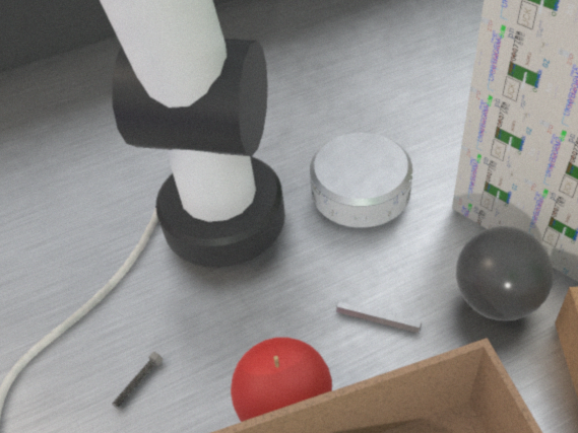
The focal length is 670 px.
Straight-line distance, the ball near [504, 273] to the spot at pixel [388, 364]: 10.3 cm.
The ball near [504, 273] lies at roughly 43.4 cm from the camera.
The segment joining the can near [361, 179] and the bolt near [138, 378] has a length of 22.5 cm.
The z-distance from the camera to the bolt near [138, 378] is 46.7 cm.
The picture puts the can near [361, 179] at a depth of 53.4 cm.
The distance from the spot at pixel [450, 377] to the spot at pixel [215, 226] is 21.1 cm.
